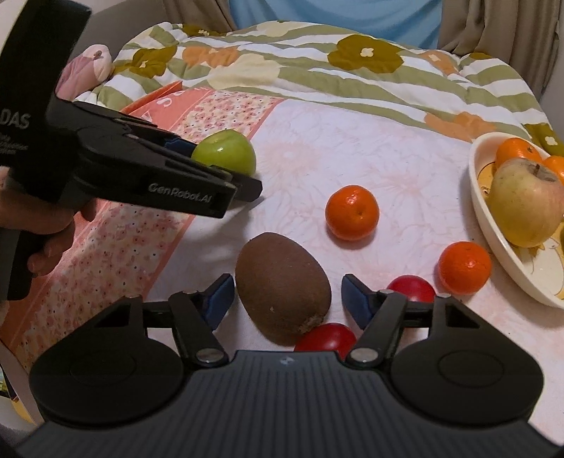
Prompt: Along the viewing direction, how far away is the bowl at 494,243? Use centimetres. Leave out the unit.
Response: 14.4

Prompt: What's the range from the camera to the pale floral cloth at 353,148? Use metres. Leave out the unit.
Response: 0.242

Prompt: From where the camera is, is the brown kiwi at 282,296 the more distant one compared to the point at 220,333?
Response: Nope

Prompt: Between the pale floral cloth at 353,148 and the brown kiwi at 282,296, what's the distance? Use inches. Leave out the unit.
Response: 6.8

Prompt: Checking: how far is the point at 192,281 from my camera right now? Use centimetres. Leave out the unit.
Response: 17.4

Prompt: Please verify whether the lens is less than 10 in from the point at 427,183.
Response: Yep

